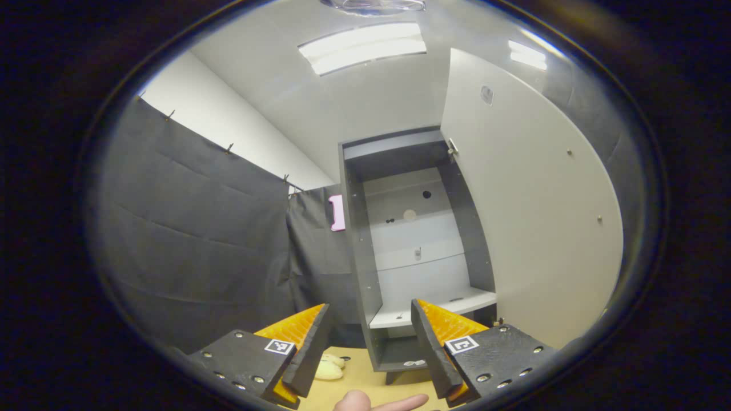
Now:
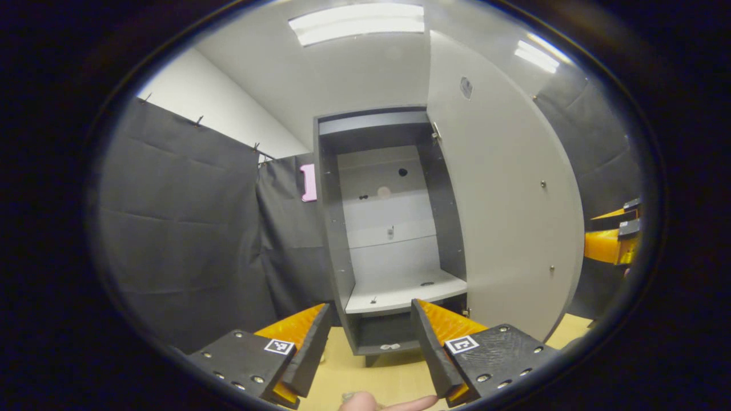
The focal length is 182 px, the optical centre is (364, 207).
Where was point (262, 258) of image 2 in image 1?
[291, 282]
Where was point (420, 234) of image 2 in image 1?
[448, 254]
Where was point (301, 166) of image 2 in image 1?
[330, 197]
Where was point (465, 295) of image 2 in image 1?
[494, 307]
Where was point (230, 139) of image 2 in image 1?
[260, 169]
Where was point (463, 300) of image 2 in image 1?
[493, 312]
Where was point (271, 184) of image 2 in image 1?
[301, 214]
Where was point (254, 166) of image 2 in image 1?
[284, 197]
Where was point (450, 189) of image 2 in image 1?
[471, 201]
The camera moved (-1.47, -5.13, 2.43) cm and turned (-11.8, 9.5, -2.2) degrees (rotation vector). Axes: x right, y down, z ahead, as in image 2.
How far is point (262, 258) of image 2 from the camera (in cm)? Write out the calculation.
Match in image 1: (291, 282)
Lens distortion: too large to triangulate
Estimated depth ≈ 113.6 cm
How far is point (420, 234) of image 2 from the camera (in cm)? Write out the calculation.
Match in image 1: (448, 254)
Lens distortion: too large to triangulate
Estimated depth ≈ 74.9 cm
